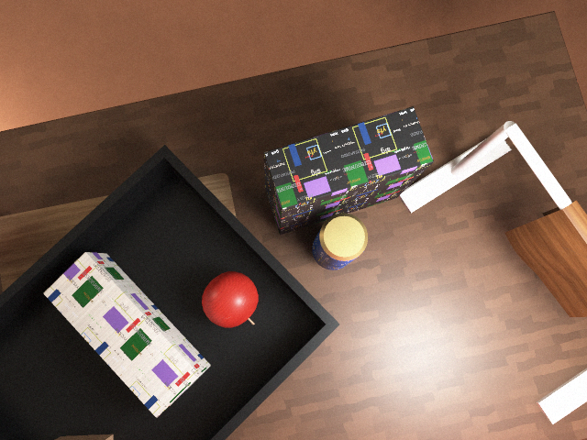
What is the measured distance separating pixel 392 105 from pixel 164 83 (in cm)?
91.8

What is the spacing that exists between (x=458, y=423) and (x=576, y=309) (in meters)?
0.20

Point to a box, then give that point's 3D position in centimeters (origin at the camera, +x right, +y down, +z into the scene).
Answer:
(127, 330), at (-19.2, 12.7, 70.4)

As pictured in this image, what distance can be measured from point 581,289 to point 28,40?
4.862ft

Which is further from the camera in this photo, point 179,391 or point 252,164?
point 252,164

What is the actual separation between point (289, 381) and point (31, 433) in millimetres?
325

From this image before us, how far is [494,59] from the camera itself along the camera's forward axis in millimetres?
855

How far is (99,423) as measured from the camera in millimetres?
757

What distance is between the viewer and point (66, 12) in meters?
1.62

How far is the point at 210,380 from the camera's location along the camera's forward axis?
77.0 centimetres

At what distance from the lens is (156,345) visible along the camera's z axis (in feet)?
2.30

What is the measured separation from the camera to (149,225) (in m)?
0.80

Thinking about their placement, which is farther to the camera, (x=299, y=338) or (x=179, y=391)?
(x=299, y=338)

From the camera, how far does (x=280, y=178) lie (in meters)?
0.62

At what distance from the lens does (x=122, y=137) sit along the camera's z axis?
819 mm

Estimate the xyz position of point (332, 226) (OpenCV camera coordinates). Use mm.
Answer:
(42, 8, 674)

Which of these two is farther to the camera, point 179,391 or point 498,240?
point 498,240

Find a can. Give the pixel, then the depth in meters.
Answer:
(339, 241), 0.671 meters

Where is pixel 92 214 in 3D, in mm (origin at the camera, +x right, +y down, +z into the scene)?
(-239, -7, 726)
